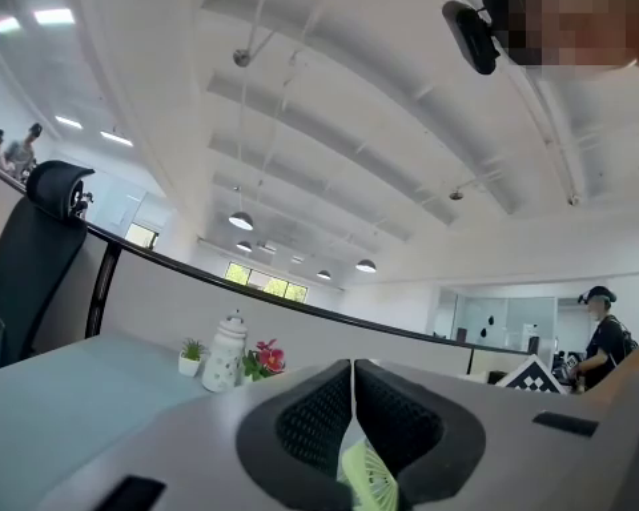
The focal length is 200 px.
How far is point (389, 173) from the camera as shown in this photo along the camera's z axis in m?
3.29

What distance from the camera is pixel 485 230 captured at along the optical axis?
310.2 centimetres

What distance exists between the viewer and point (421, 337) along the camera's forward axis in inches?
34.42

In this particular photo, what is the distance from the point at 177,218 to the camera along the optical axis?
409.7 centimetres

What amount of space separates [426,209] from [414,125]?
6.237 feet

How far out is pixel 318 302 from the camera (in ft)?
20.66

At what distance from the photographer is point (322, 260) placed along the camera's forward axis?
6.01m

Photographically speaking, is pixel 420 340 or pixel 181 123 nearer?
pixel 420 340

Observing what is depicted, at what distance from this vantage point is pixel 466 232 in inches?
138.11

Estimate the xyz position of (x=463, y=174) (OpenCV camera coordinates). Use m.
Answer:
(2.150, -1.255, 2.459)

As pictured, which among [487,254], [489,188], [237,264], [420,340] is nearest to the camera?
[420,340]

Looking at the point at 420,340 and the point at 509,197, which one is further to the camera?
the point at 509,197

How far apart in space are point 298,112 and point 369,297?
468.9 centimetres

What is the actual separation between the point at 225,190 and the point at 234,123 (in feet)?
6.66

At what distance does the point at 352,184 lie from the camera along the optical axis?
391.4 cm

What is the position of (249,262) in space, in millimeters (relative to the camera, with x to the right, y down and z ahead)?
(-1964, 199, 5573)

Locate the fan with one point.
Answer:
(372, 499)

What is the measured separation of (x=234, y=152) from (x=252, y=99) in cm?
133.9
